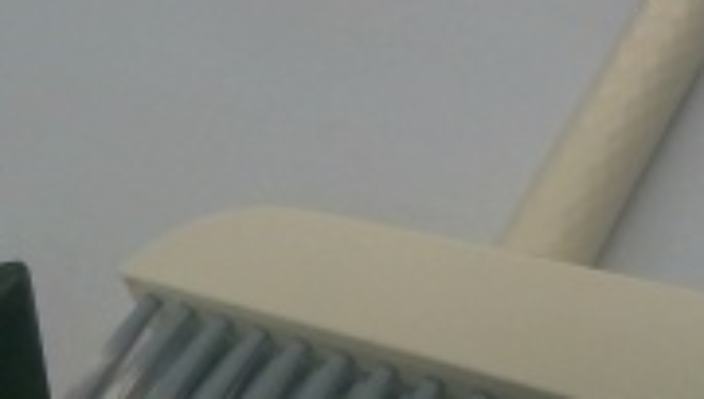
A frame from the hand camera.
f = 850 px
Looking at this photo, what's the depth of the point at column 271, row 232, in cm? approx. 18.9 cm
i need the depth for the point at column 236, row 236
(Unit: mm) approx. 191 mm
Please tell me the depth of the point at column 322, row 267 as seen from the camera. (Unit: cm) approx. 17.7 cm
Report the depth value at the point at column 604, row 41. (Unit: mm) approx. 265 mm
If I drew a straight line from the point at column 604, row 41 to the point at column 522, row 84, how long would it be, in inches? approx. 1.3 in
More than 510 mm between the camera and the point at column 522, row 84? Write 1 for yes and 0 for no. 0
